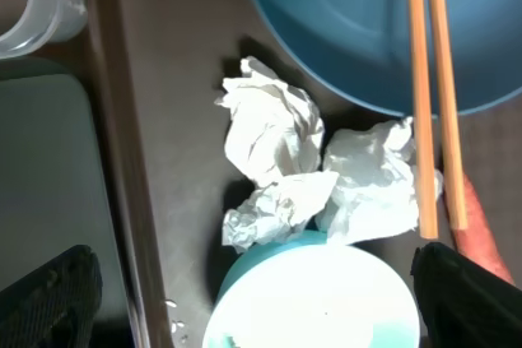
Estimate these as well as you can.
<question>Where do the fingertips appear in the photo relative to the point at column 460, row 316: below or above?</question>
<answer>The fingertips appear above the point at column 460, row 316 in the photo.</answer>
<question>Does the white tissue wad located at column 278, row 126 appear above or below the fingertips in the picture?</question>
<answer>In the picture, the white tissue wad located at column 278, row 126 is above the fingertips.</answer>
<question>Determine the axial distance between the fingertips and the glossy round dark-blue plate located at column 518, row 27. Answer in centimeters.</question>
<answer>About 16 cm, forward only.</answer>
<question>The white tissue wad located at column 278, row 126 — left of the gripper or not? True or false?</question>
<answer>false</answer>
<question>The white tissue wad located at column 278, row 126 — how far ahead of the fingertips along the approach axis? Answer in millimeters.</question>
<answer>Approximately 126 mm.</answer>
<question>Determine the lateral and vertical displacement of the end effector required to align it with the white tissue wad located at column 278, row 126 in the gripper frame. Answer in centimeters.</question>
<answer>It's 1 cm right and 3 cm down in the gripper's frame.</answer>
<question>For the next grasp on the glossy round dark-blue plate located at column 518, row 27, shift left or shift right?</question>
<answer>Right, I think.</answer>
